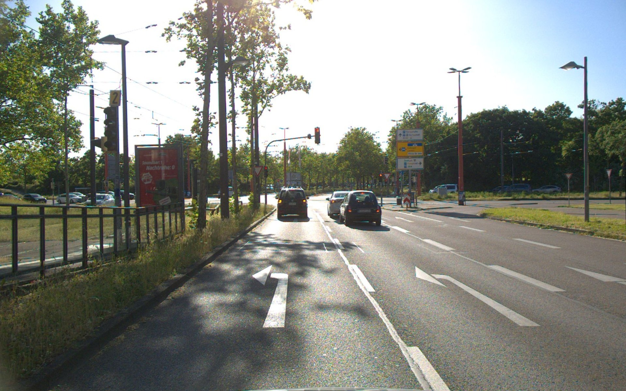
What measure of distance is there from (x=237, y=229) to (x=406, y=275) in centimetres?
1011

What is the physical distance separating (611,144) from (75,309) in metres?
60.7

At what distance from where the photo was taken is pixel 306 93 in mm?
32917

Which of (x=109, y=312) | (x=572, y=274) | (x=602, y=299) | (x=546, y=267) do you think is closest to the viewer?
(x=109, y=312)

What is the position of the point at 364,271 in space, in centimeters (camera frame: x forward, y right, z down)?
(1039, 90, 149)

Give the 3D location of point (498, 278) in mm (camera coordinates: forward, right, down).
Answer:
(9667, 3316, 1510)

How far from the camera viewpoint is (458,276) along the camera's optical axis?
981cm

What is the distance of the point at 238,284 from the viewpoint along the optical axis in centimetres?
878

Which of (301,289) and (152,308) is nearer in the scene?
(152,308)

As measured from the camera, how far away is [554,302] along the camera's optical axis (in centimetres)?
748

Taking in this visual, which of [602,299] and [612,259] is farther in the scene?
[612,259]

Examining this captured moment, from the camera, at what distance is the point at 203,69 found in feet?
48.9

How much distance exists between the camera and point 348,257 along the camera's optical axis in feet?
41.1

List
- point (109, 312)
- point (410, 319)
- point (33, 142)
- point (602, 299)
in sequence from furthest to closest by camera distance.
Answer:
point (33, 142), point (602, 299), point (410, 319), point (109, 312)

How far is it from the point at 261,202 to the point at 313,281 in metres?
26.3

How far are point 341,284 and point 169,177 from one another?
8.79m

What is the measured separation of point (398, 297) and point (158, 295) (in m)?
3.41

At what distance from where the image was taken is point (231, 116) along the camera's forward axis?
79.4 ft

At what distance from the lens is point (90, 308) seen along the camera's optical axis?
5833 mm

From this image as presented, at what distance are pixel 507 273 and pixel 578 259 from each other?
3.13 metres

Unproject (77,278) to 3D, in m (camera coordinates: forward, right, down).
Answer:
(6.78, -3.10, 1.06)

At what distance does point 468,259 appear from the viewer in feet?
40.2

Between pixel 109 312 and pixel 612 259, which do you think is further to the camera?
pixel 612 259
